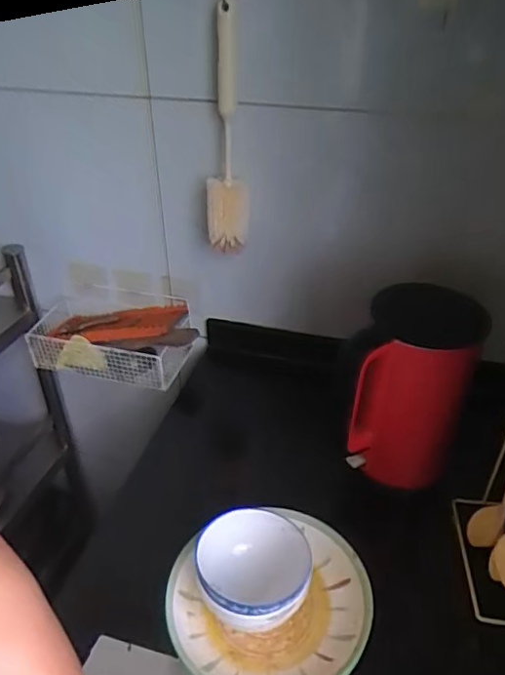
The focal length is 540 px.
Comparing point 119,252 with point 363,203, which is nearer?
point 119,252

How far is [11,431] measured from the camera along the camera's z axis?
1.359 metres

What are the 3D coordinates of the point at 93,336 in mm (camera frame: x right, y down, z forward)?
(-275, -2, 941)

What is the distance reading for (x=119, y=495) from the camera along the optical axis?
3.503 feet

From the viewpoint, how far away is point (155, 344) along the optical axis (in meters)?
0.908

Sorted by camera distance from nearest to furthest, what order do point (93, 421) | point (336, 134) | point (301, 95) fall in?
point (301, 95), point (336, 134), point (93, 421)

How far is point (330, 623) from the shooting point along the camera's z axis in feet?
1.813

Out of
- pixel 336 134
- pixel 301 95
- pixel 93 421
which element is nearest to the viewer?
pixel 301 95

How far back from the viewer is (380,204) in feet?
3.467

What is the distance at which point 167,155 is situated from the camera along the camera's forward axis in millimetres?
884

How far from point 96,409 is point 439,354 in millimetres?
907

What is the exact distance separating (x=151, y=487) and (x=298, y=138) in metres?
0.687

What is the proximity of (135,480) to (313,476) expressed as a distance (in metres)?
0.355

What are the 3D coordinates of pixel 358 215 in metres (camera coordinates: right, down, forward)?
(0.220, -0.254, 1.132)

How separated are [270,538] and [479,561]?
249 millimetres

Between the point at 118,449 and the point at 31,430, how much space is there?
247mm

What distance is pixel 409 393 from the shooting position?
2.032 feet

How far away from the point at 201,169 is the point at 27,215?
381mm

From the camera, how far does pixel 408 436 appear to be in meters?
0.664

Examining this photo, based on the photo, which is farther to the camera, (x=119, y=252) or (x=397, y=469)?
(x=119, y=252)

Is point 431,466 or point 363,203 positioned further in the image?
point 363,203

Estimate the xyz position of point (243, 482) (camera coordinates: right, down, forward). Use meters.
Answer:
(-0.017, 0.267, 1.001)

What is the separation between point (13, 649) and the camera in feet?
1.100
